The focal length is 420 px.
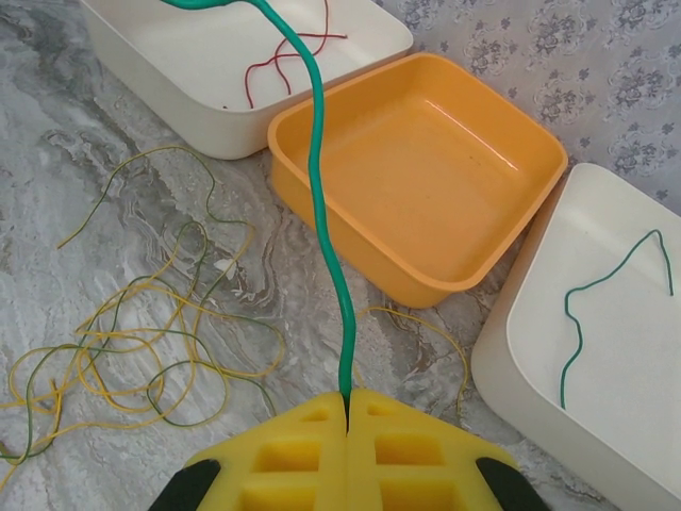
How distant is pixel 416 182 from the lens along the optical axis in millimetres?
511

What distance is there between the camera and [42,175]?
1.222 feet

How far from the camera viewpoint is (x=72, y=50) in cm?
47.2

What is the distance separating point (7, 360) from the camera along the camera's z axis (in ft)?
0.935

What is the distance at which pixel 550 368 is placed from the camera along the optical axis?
413 millimetres

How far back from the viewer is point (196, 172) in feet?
1.397

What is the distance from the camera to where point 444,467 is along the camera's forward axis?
6.1cm

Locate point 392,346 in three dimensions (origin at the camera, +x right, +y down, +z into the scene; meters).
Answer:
(0.046, 0.083, 0.380)

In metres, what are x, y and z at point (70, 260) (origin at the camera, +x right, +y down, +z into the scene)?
(-0.222, 0.004, 0.337)

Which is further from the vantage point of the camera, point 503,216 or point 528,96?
point 528,96

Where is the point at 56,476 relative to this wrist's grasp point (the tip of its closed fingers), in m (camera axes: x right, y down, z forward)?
(-0.180, 0.103, 0.165)

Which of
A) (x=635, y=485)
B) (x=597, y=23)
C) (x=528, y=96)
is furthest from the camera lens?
(x=528, y=96)

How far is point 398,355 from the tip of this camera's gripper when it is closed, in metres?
0.294

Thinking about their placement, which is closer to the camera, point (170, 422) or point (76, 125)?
point (170, 422)

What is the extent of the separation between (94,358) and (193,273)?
10.0cm

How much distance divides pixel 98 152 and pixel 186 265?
15.5 cm

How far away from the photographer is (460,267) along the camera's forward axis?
17.53 inches

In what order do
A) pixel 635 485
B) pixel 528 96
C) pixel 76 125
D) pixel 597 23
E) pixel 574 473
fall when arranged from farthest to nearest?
1. pixel 528 96
2. pixel 597 23
3. pixel 76 125
4. pixel 574 473
5. pixel 635 485

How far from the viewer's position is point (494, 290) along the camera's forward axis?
45.6cm

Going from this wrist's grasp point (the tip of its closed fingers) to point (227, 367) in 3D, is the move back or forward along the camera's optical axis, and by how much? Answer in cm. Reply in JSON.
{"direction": "forward", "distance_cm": 23.3}

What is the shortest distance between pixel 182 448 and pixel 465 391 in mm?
241

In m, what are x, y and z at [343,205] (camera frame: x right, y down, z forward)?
(0.001, -0.054, 0.454)

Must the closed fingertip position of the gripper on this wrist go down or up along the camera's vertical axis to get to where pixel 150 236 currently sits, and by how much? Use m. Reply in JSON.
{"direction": "up", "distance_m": 0.053}

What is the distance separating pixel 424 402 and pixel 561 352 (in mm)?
174

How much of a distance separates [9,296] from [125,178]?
0.470ft

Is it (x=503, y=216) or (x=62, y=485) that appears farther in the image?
(x=503, y=216)

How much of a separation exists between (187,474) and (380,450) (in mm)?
31
